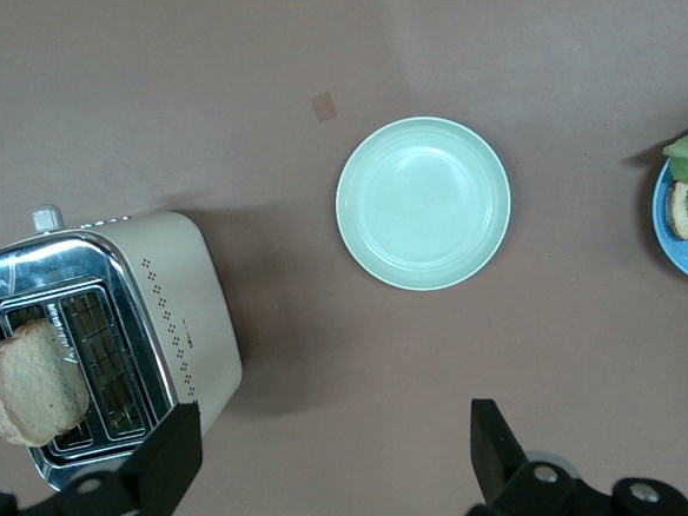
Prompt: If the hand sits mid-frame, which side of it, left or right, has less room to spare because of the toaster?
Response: left

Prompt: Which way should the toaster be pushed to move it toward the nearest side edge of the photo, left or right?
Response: left

